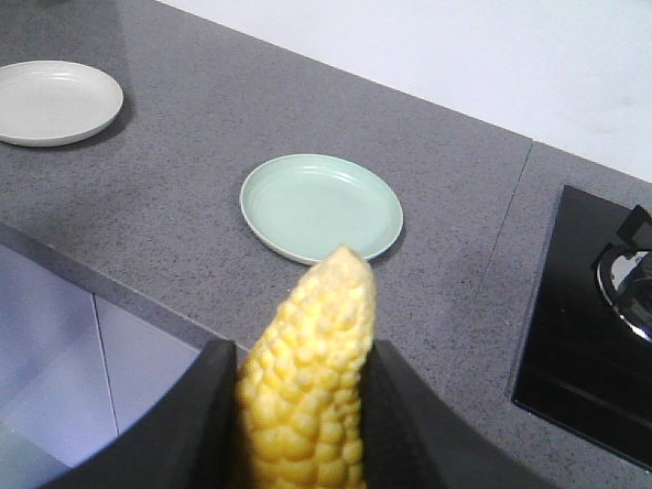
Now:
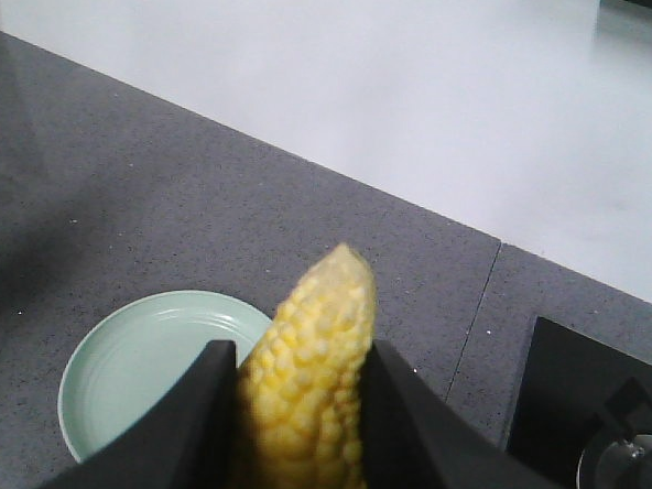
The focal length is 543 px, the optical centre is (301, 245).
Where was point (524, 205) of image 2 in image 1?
[553, 106]
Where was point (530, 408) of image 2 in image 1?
[561, 235]
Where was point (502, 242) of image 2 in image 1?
[534, 141]
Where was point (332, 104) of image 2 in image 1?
[401, 31]
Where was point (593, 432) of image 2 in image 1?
[607, 250]
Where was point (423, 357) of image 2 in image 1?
[481, 205]
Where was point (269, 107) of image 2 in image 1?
[347, 37]
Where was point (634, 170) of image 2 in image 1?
[637, 70]
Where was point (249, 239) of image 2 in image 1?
[342, 130]
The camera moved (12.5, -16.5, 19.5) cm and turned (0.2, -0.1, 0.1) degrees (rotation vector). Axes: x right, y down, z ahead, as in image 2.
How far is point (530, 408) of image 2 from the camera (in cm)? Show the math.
Match in image 1: (561, 235)
Lens distortion: small
With the camera's turn undone = (561, 235) rotated by (-0.2, 0.1, -0.1) degrees = (562, 236)
Disparity in y = 236 − 408 = -172 px
Pixels from centre = 236 − 245 = -9 px
Depth = (focal length × move down − pixels from centre × move ahead) / disparity = (543 × (-16.5) − (-9) × 19.5) / (-172) = (-8959.5 − (-175.5)) / (-172) = -8784 / (-172) = 51.1 cm
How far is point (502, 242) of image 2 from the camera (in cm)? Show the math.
Match in image 1: (534, 141)
Lens distortion: small
With the camera's turn undone = (534, 141) rotated by (-0.2, 0.1, -0.1) degrees = (535, 142)
Disparity in y = 142 − 242 = -100 px
Pixels from centre = 142 − 245 = -103 px
Depth = (focal length × move down − pixels from centre × move ahead) / disparity = (543 × (-16.5) − (-103) × 19.5) / (-100) = (-8959.5 − (-2008.5)) / (-100) = -6951 / (-100) = 69.5 cm
